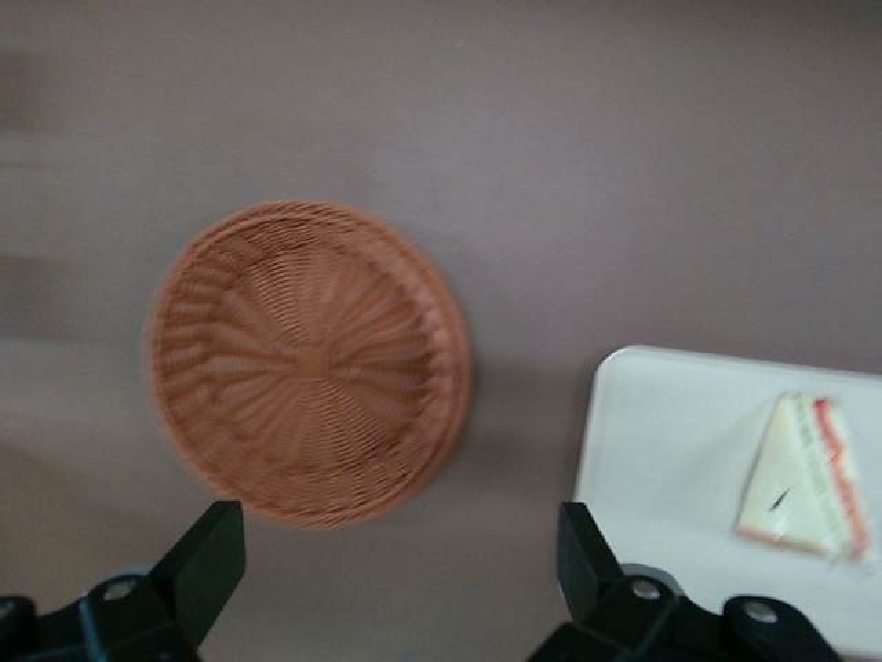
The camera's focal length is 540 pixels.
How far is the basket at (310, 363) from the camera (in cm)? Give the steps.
Physical size ≈ 28.9 cm
Edges: (168, 276), (451, 448)
Size in pixels = sqrt((451 - 168)^2 + (448 - 276)^2) = 331 px
Depth = focal length * physical size / size in pixels = 540 * 28.9 / 331 = 47.1 cm
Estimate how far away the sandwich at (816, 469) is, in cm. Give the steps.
Physical size ≈ 14.6 cm
Edges: (798, 549), (833, 400)
Size in pixels = sqrt((833 - 798)^2 + (549 - 400)^2) = 153 px
Depth = focal length * physical size / size in pixels = 540 * 14.6 / 153 = 51.5 cm
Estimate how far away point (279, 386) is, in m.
0.516
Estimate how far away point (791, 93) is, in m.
0.458
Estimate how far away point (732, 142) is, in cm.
46.7
